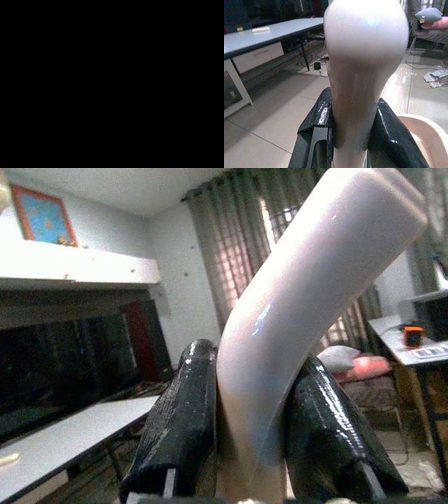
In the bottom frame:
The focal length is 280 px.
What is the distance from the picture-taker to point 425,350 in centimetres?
93.0

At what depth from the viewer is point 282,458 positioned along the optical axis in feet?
0.238

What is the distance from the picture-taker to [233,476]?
0.235ft

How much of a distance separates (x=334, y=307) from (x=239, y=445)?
40 mm

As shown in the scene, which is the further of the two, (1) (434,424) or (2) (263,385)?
(1) (434,424)

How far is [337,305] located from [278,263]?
0.017 meters

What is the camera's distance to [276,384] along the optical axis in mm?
66

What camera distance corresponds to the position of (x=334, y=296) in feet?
0.208

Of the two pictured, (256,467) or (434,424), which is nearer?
(256,467)

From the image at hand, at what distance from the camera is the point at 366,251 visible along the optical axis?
6.2 centimetres

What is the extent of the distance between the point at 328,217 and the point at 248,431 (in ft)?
0.172

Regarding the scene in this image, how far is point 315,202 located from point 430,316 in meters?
1.127

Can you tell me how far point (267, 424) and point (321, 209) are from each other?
0.169 feet

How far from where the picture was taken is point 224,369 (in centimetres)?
7.0

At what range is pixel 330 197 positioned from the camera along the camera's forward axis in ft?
0.209

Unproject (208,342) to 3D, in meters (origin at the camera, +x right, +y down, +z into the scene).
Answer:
(-0.005, 0.003, 0.087)

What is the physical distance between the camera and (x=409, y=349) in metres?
0.982

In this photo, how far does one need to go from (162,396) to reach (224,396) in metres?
0.015

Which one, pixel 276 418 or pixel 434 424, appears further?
pixel 434 424

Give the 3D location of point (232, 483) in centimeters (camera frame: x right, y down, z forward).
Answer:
(0.2, 3.9, 7.2)

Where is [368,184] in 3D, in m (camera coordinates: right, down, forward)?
(0.031, -0.031, 0.060)
